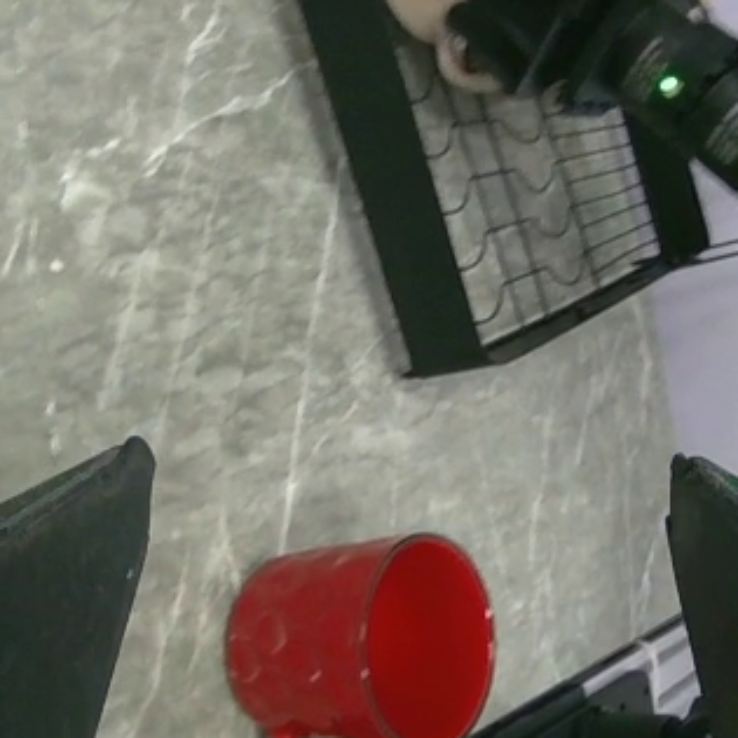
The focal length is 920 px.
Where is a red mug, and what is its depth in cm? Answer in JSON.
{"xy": [361, 643], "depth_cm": 34.4}
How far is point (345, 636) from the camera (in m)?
0.35
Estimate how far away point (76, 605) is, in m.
0.12
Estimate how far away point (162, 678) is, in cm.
37.0
